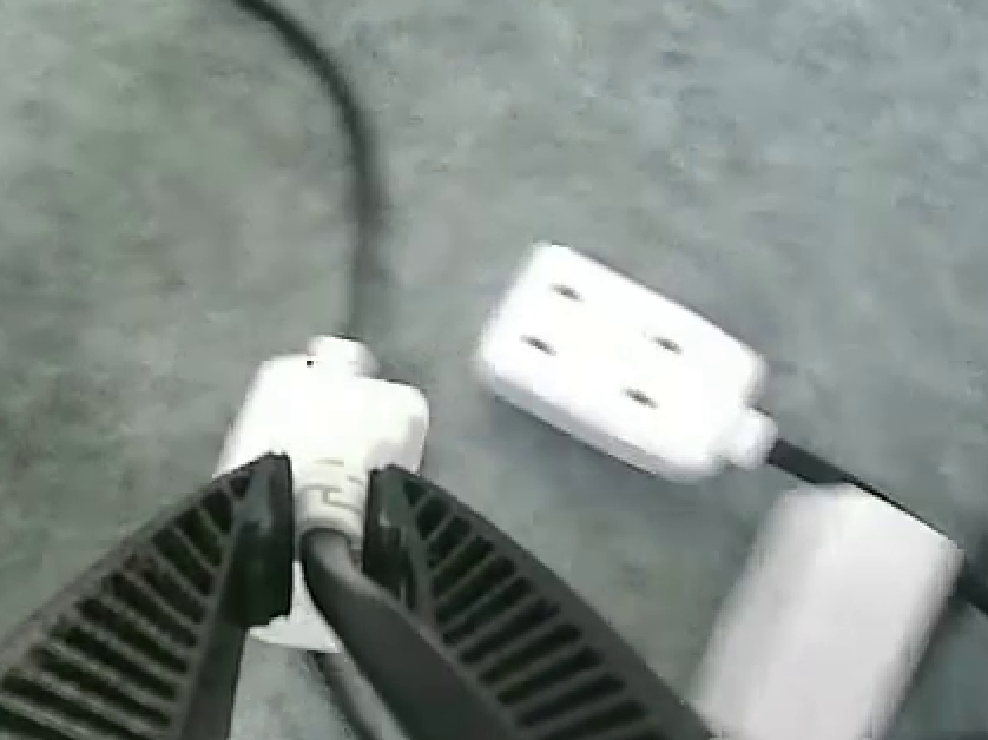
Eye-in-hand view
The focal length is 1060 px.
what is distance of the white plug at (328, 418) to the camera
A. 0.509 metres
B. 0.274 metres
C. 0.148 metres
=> C. 0.148 metres
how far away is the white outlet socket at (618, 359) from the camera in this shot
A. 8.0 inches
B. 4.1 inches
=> A. 8.0 inches
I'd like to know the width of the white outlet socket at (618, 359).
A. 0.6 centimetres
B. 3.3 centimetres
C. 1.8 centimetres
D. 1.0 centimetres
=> B. 3.3 centimetres
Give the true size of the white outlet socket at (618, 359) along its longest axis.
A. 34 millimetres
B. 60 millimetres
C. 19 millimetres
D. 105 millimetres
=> B. 60 millimetres
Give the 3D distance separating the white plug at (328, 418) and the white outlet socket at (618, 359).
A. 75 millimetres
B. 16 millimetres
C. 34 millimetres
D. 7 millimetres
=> A. 75 millimetres
